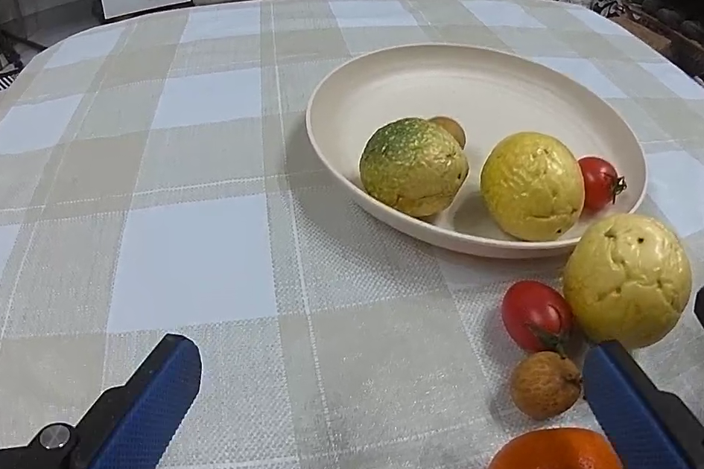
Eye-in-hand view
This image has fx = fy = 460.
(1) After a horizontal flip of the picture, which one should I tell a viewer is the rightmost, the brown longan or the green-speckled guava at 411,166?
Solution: the green-speckled guava
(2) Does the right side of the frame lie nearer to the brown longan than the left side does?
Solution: yes
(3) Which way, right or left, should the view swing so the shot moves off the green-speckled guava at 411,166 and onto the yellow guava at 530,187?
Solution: right
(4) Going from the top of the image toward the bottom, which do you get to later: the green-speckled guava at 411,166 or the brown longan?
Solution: the brown longan
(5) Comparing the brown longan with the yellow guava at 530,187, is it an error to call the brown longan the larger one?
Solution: yes
